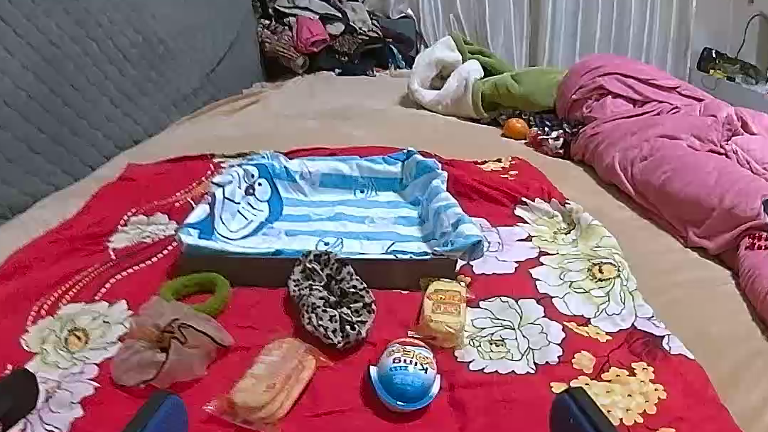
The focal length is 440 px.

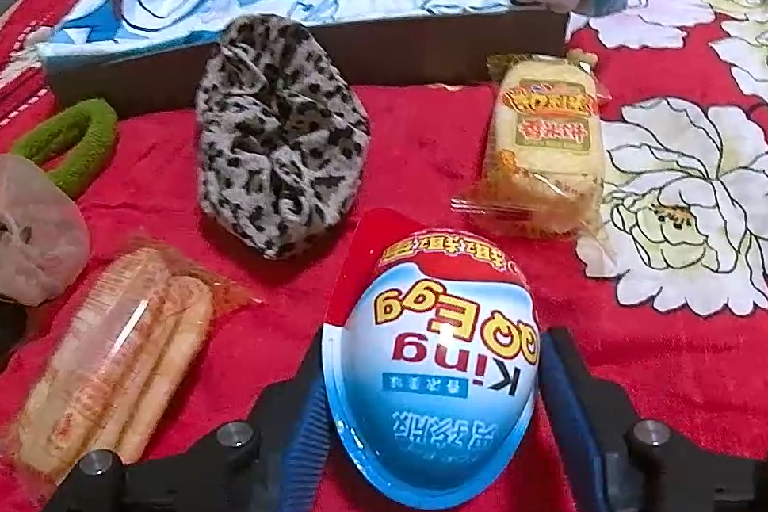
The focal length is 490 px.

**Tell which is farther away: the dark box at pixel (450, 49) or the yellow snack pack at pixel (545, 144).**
It's the dark box.

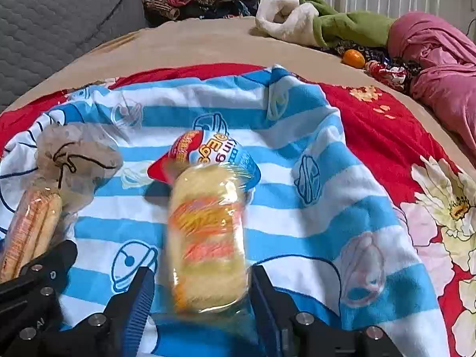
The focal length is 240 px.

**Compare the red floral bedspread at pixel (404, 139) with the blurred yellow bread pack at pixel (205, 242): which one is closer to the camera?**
It's the blurred yellow bread pack.

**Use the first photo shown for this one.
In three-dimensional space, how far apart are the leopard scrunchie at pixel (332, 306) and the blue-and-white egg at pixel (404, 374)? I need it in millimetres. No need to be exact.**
120 mm

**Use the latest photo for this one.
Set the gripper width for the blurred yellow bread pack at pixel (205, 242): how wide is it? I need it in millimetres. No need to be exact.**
39 mm wide.

